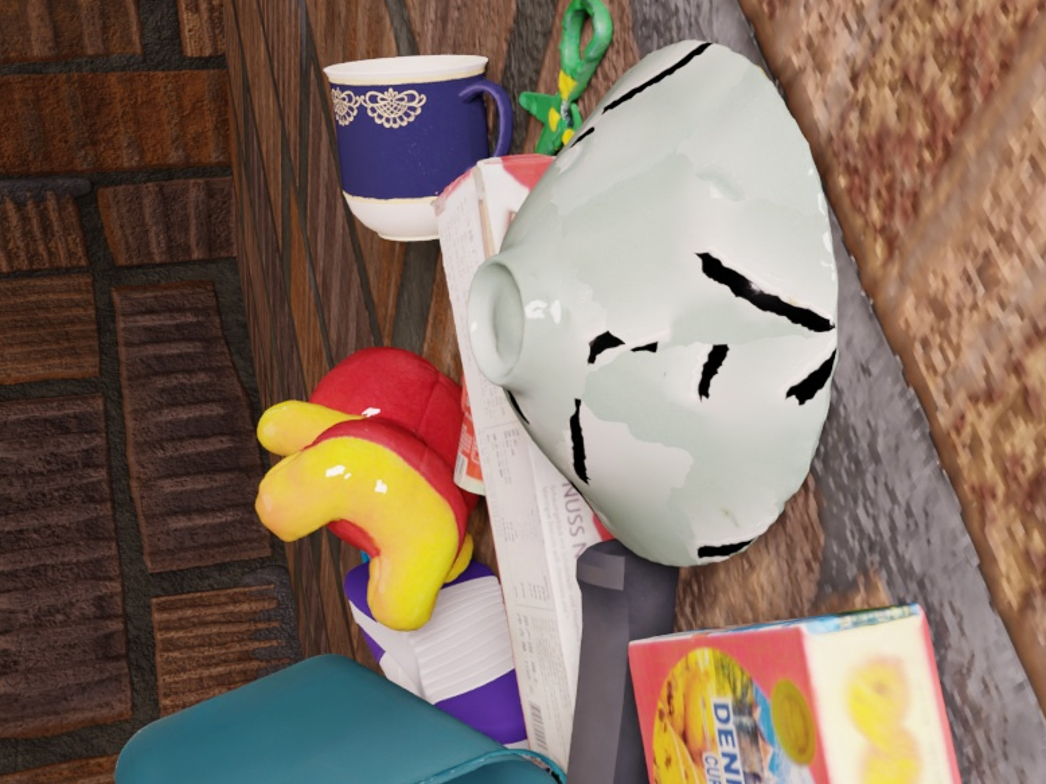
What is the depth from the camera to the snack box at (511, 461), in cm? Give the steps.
Edge pixels: (472, 168), (566, 765)
Actual size across the view ≈ 27.5 cm
Size in pixels = √((566 − 472)² + (765 − 168)²) = 604 px
Focal length ≈ 1230 px
Depth = focal length × actual size / size in pixels = 1230 × 27.5 / 604 = 56.0 cm
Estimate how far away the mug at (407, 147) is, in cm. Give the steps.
Edge pixels: (336, 145), (510, 145)
Actual size across the view ≈ 9.4 cm
Size in pixels = 510 − 336 = 174 px
Depth = focal length × actual size / size in pixels = 1230 × 9.4 / 174 = 66.4 cm
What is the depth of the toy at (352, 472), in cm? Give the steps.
Edge pixels: (390, 347), (390, 628)
Actual size across the view ≈ 16.9 cm
Size in pixels = 628 − 347 = 281 px
Depth = focal length × actual size / size in pixels = 1230 × 16.9 / 281 = 74.0 cm
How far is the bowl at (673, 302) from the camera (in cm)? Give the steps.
Edge pixels: (680, 40), (676, 567)
Actual size across the view ≈ 17.2 cm
Size in pixels = √((680 − 676)² + (567 − 40)²) = 527 px
Depth = focal length × actual size / size in pixels = 1230 × 17.2 / 527 = 40.1 cm
